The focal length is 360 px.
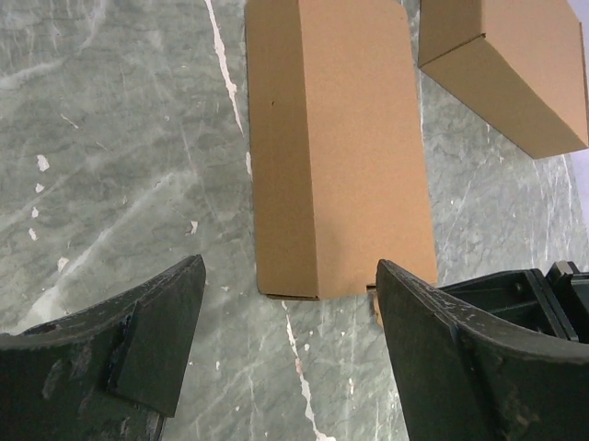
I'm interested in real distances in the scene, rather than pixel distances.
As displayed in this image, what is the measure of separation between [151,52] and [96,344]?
16.4cm

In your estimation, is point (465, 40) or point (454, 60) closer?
point (465, 40)

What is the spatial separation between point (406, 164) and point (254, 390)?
15.6 centimetres

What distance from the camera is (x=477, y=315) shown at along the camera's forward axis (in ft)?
0.293

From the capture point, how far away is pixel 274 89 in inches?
7.61

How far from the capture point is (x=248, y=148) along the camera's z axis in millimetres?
214

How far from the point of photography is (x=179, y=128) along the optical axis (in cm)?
19.0

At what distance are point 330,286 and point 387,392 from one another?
138 millimetres

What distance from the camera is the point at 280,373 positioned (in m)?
0.208

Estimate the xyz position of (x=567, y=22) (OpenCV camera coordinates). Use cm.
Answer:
(33.0, -24.2, 43.1)

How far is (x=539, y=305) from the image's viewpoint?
0.682 feet

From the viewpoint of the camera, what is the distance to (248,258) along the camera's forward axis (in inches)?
8.06

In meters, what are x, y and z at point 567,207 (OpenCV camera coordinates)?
(0.412, -0.024, 0.536)

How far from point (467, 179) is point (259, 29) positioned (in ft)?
0.855

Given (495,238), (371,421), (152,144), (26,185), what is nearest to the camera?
(26,185)

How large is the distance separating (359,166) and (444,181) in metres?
0.183

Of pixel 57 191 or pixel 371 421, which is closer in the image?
pixel 57 191

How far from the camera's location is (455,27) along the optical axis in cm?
30.9

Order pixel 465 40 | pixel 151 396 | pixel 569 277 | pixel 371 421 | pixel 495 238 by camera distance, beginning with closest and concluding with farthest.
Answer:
1. pixel 151 396
2. pixel 569 277
3. pixel 371 421
4. pixel 465 40
5. pixel 495 238

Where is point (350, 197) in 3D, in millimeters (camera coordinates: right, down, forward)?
(29, -13, 183)

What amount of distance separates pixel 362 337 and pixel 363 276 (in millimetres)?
88

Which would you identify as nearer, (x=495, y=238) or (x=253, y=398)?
(x=253, y=398)

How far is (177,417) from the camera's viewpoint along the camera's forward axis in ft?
0.562
